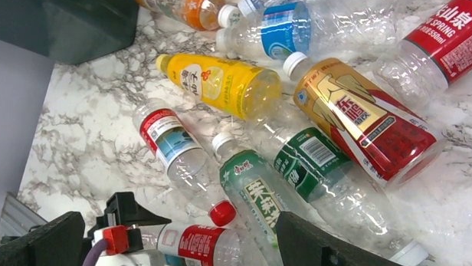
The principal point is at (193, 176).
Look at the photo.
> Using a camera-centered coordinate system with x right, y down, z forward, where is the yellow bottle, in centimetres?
(5.2, -10.7, 39.3)
